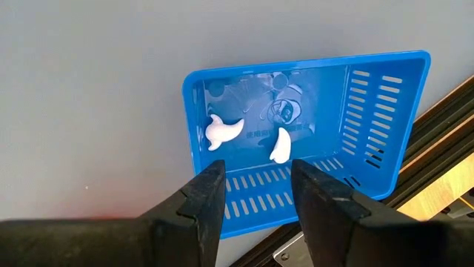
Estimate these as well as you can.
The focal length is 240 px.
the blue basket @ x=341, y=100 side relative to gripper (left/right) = Right
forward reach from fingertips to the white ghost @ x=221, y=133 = 0.080 metres
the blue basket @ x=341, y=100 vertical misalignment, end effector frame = Up by 0.009 metres
